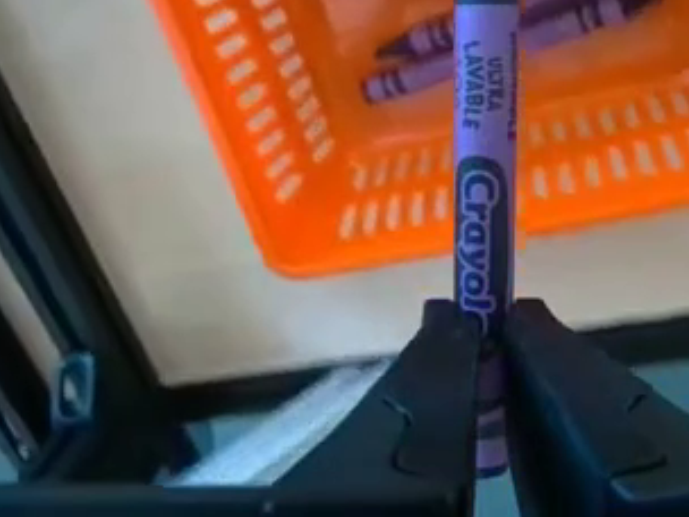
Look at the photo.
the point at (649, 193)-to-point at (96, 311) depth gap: 116 millimeters
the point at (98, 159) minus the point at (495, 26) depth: 181 millimeters
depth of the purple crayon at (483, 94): 93 millimeters
